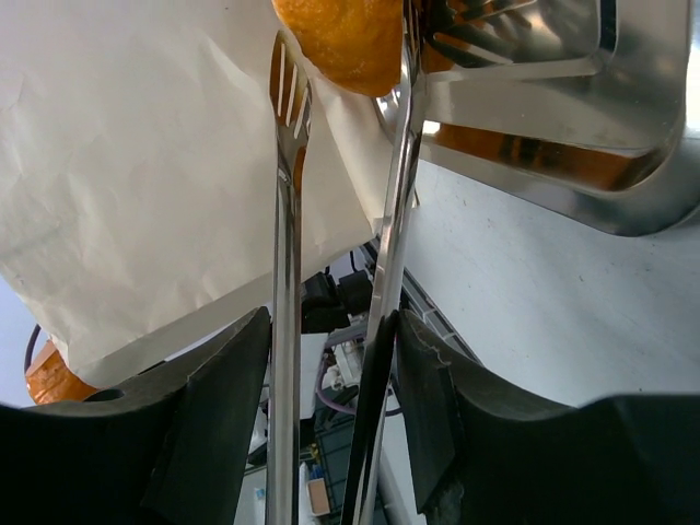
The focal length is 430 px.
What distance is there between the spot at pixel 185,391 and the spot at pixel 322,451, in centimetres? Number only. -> 309.9
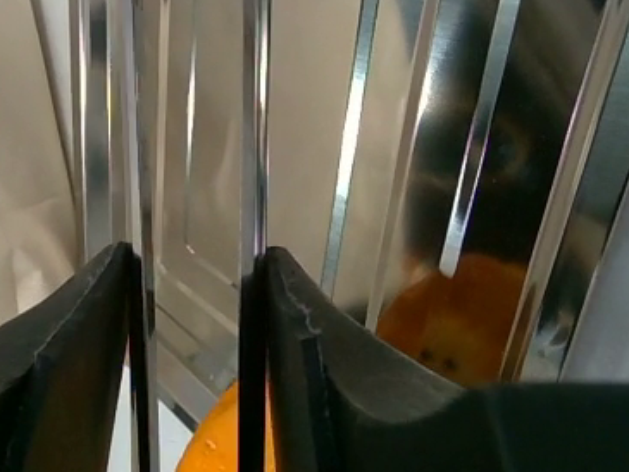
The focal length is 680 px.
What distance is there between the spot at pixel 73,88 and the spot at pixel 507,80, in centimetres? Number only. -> 24.2
